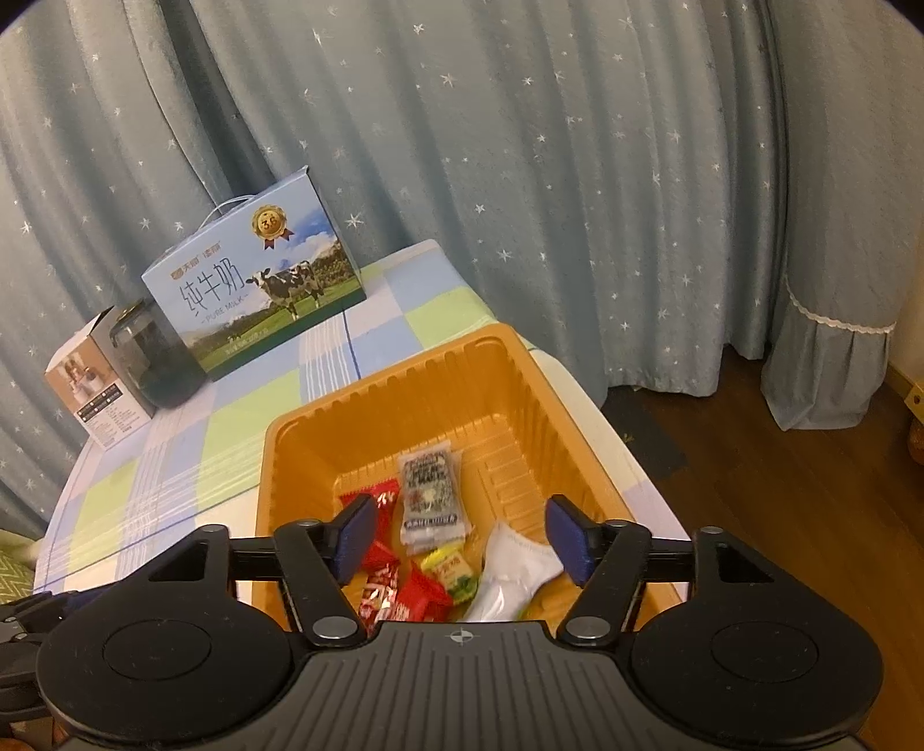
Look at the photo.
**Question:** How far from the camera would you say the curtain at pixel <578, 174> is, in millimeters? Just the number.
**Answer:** 834

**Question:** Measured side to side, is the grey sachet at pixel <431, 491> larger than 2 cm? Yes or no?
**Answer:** yes

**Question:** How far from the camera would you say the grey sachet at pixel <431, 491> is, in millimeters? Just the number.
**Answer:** 292

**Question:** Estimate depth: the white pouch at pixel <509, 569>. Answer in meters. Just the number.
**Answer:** 0.231

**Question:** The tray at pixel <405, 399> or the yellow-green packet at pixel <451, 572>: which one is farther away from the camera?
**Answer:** tray

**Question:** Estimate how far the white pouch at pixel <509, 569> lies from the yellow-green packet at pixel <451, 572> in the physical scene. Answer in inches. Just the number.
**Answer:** 1.5

